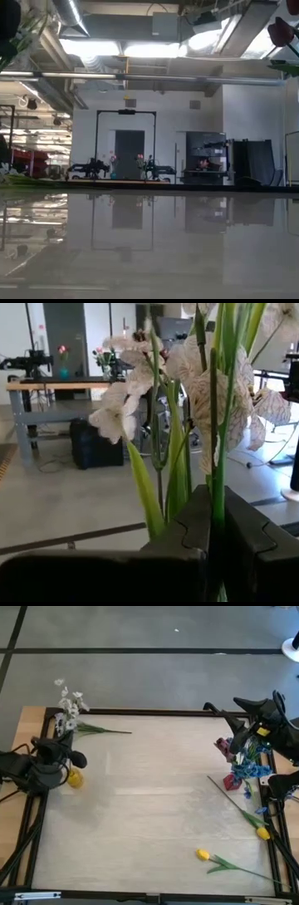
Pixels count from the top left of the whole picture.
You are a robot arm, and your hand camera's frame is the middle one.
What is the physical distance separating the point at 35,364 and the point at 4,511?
152.8 cm

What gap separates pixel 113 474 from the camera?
8.743 feet

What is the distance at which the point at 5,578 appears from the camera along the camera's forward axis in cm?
3.8

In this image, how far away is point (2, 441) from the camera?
11.652ft

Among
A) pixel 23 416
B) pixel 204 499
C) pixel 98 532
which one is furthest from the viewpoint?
pixel 23 416

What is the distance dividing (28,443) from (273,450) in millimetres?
2677

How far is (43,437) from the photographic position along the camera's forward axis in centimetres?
295.6

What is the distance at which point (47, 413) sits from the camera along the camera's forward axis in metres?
2.760

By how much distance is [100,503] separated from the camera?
7.104 ft

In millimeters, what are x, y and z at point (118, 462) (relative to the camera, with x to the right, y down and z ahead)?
(-311, 108, 2845)

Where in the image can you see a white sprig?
(197, 370)

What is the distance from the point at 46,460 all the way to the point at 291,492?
2439 mm

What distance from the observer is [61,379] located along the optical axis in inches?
108.92

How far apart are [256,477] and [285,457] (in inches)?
26.48

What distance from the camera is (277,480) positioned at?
2403 mm

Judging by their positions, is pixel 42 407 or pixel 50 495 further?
pixel 42 407

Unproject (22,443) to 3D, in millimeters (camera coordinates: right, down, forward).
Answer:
(-1242, -85, 2815)

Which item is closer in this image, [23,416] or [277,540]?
[277,540]
